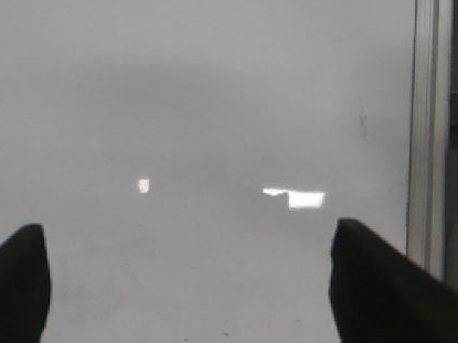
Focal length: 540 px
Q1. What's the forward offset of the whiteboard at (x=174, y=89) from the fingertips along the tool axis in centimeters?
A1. 19.3 centimetres

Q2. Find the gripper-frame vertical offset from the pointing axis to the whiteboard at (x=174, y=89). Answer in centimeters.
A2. down by 2.4 centimetres

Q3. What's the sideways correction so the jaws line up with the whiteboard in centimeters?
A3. left by 0.9 centimetres

